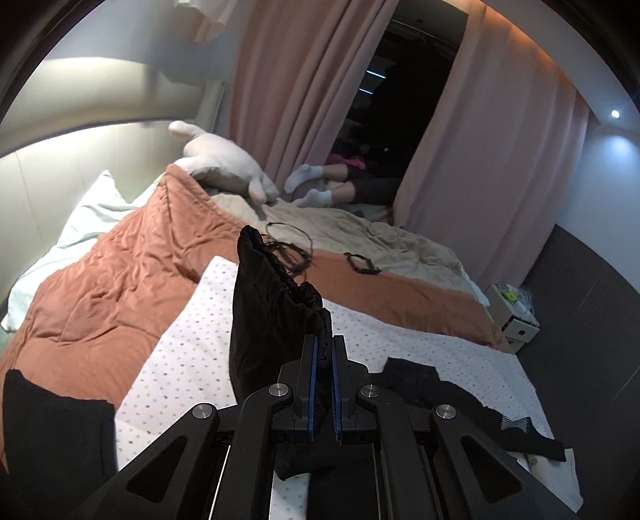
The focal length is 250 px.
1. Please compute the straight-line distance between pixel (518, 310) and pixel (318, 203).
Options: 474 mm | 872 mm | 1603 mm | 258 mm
1603 mm
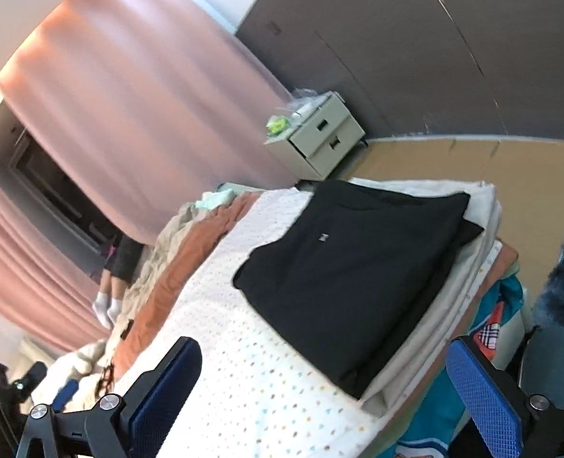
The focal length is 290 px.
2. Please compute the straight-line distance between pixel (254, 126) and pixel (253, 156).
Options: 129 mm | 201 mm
201 mm
